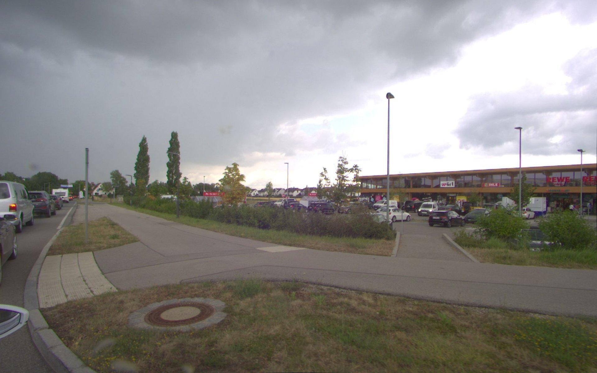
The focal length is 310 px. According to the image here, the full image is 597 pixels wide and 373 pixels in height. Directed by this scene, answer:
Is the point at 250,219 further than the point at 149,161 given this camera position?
No

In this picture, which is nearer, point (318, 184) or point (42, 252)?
point (42, 252)

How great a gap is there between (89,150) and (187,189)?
98.6 ft

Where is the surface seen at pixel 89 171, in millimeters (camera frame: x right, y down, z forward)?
(-5991, -560, 8721)

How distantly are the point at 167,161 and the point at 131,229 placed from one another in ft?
231

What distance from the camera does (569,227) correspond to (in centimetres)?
921

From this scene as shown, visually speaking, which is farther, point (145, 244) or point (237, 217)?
point (237, 217)

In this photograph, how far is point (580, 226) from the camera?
927 centimetres

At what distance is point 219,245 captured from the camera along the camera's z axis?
8.73 meters

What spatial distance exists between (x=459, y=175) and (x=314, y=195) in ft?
128

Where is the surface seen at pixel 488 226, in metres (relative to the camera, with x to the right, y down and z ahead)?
(7.86, 1.37, 12.68)

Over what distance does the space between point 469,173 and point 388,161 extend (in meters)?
58.7

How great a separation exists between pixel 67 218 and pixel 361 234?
1649 cm

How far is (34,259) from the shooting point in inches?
271

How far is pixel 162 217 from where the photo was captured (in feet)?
70.5

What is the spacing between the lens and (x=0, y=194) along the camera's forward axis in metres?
11.0

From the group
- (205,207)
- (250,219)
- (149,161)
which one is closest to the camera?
(250,219)

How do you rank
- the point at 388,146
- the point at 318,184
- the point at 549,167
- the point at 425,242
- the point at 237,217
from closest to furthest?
the point at 425,242 < the point at 388,146 < the point at 237,217 < the point at 318,184 < the point at 549,167

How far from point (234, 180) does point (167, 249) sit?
737 inches

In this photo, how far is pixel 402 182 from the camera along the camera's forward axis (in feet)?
115

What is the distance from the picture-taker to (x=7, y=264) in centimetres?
636

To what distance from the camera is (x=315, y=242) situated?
9.26m

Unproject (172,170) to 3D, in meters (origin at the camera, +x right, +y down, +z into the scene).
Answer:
(-31.92, -5.29, 76.83)
